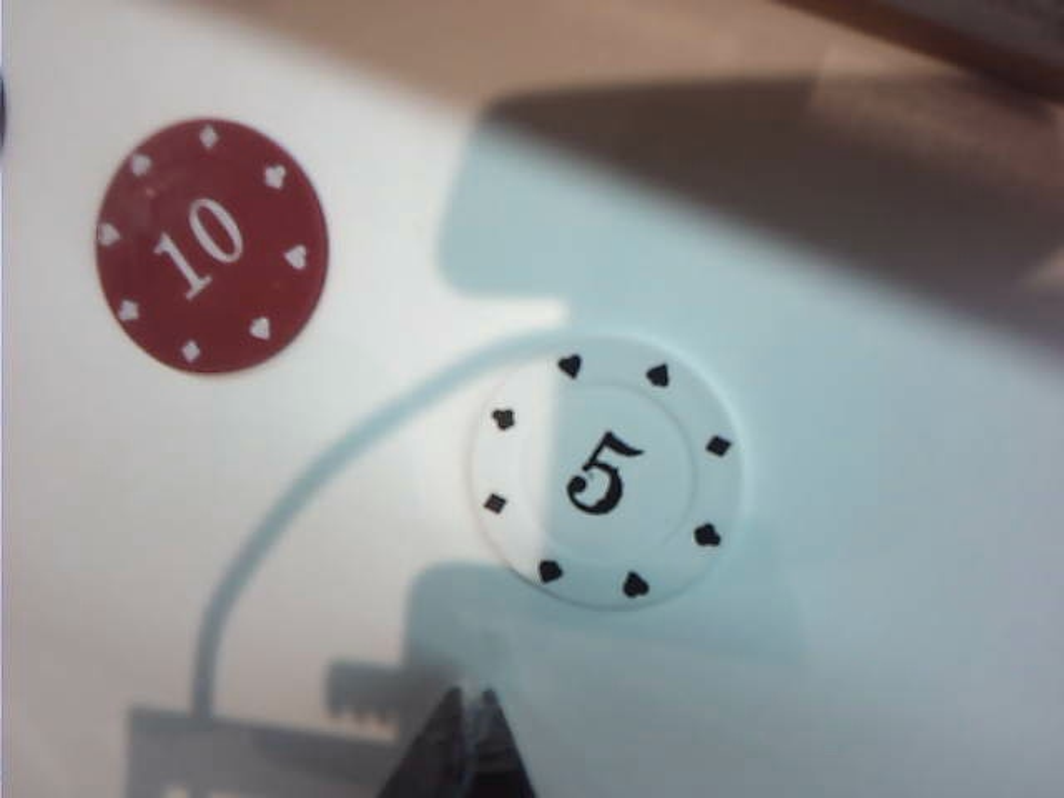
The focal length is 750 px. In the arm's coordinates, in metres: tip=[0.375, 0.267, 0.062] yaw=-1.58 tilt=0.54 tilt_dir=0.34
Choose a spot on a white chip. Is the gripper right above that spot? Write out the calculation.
White chip: at (607, 481)
Going straight down, the gripper lands at: (506, 642)
Error right in the picture ≈ 0.014 m
Error up in the picture ≈ 0.025 m
Picture right, in the arm's axes = (cos(yaw), sin(yaw)) = (cos(-1.58), sin(-1.58)) = (-0.009, -1.000)
Picture up, in the arm's axes = (-sin(yaw), cos(yaw)) = (1.000, -0.009)
Move = error right × picture right + error up × picture up = 0.014 × (-0.009, -1.000) + 0.025 × (1.000, -0.009) = (0.025, -0.014) m
New position = tip + move = (0.375, 0.267) + (0.025, -0.014) = (0.400, 0.253) m
Distance to move = √(0.025² + (-0.014)²) = 0.029 m
Lined up (within 0.02 m)? 0.029 ≥ 0.02, so no
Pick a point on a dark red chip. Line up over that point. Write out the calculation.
Dark red chip: at (211, 240)
Going straight down, the gripper lands at: (506, 642)
Error right in the picture ≈ -0.047 m
Error up in the picture ≈ 0.060 m
Picture right, in the arm's axes = (cos(yaw), sin(yaw)) = (cos(-1.58), sin(-1.58)) = (-0.009, -1.000)
Picture up, in the arm's axes = (-sin(yaw), cos(yaw)) = (1.000, -0.009)
Move = error right × picture right + error up × picture up = -0.047 × (-0.009, -1.000) + 0.060 × (1.000, -0.009) = (0.060, 0.046) m
New position = tip + move = (0.375, 0.267) + (0.060, 0.046) = (0.435, 0.313) m
Distance to move = √(0.060² + 0.046²) = 0.076 m
Lined up to begin with (within 0.02 m)? 0.076 ≥ 0.02, so no
